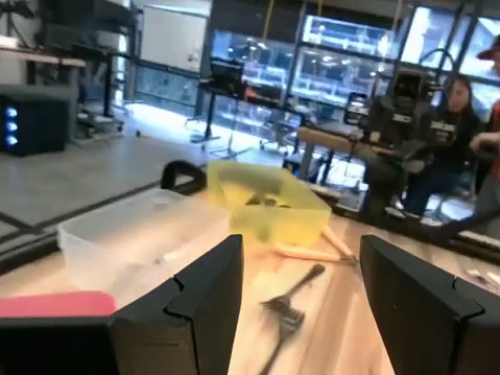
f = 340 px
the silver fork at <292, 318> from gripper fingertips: 12.3 inches
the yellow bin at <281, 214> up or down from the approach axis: down
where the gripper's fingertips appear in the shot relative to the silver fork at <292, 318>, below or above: above
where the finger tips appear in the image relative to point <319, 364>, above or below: above
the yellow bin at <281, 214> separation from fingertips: 17.6 inches
